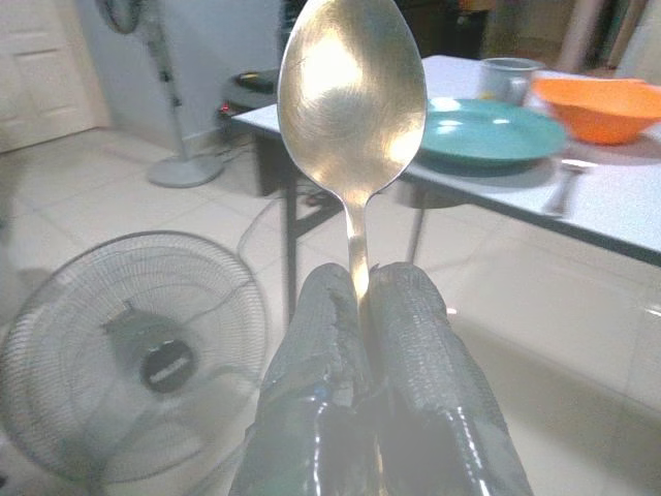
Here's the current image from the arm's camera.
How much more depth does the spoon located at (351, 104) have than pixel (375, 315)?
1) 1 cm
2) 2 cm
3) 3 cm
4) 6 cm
3)
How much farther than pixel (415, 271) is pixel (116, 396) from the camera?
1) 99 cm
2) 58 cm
2)
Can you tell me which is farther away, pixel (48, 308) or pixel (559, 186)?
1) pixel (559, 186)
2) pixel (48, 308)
2)
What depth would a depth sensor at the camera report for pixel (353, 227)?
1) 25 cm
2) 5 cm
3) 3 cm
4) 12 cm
4)
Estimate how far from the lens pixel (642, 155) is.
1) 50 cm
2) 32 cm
1)
